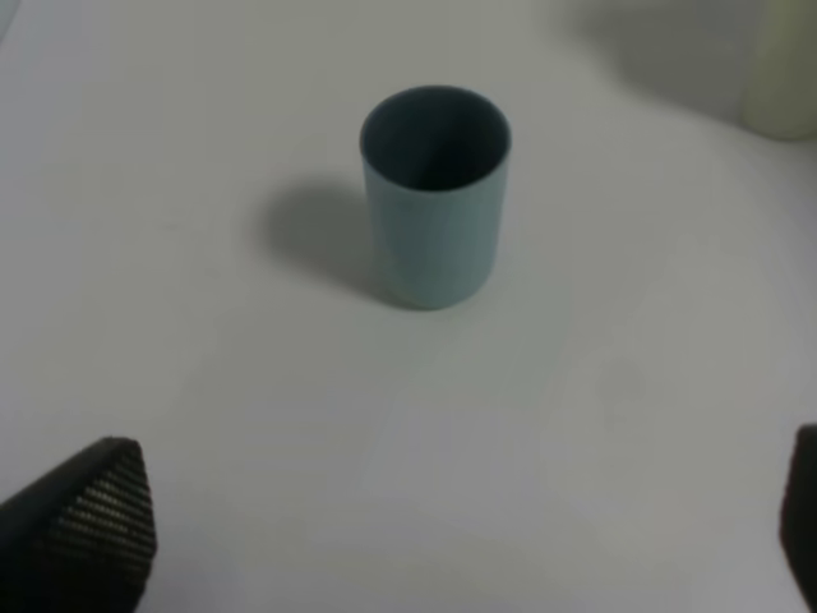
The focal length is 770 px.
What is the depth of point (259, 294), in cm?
39.5
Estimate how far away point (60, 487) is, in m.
0.103
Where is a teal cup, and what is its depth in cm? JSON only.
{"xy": [435, 141], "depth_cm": 35.1}
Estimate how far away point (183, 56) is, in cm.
49.9
